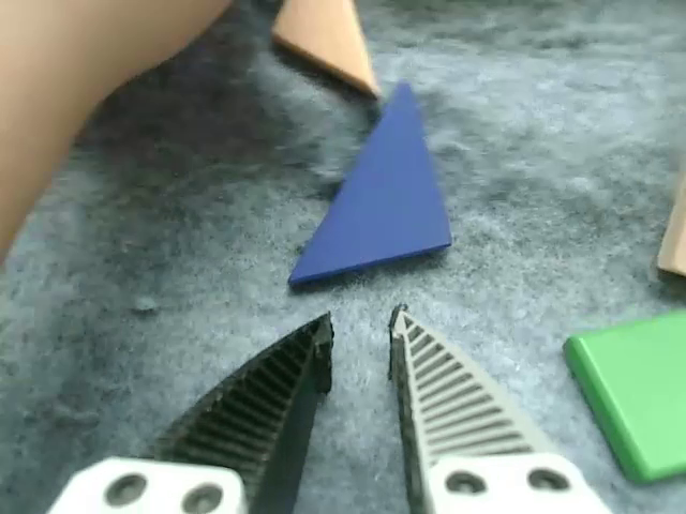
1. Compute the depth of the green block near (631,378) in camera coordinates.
12.2 cm
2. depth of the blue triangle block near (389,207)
13.4 cm
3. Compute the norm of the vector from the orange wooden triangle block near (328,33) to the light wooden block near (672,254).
11.4 cm
